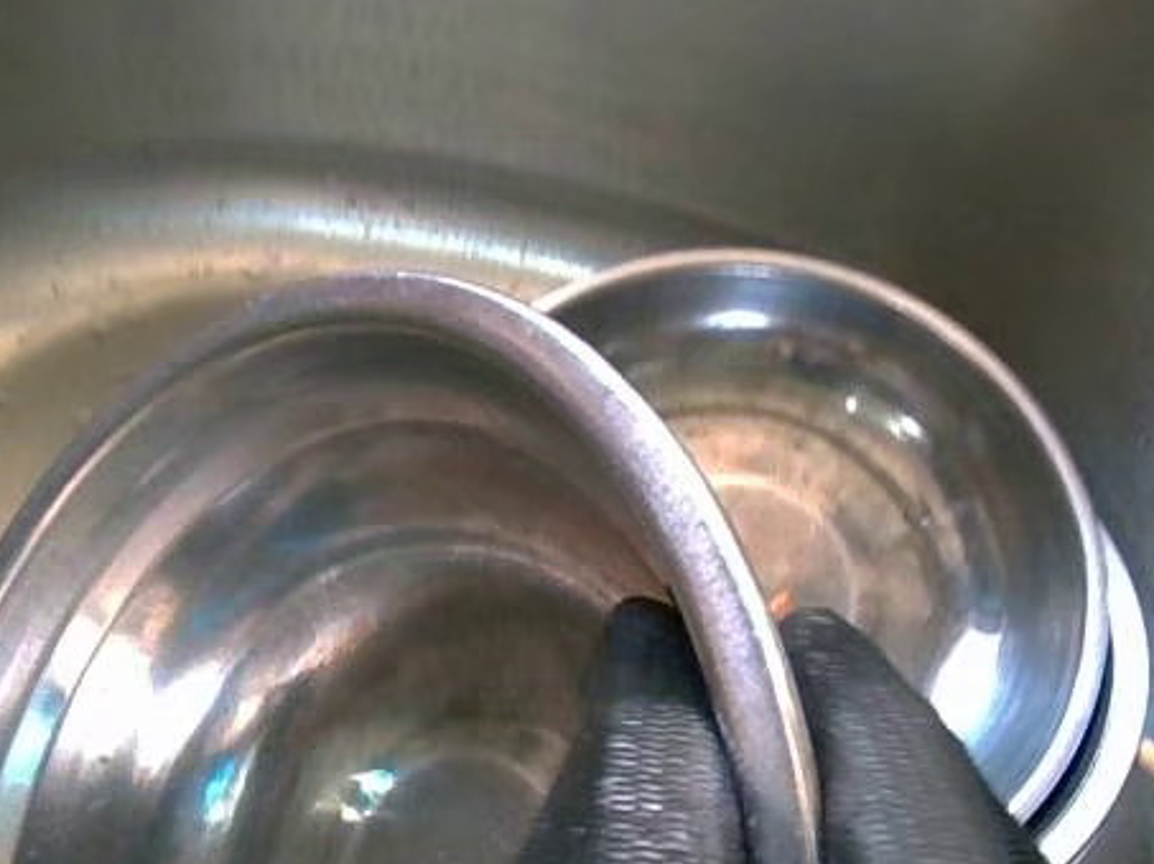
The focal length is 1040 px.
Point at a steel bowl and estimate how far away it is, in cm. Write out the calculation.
Pixel: (892, 477)
Opposite edges: (709, 251), (1084, 734)
Size in pixels = sqrt((1084 - 709)^2 + (734 - 251)^2) = 611 px
Actual size: about 14.7 cm
Distance = focal length * actual size / size in pixels = 1040 * 14.7 / 611 = 25.0 cm
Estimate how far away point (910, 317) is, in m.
0.257
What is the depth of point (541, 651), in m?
0.138
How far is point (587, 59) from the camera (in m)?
0.320
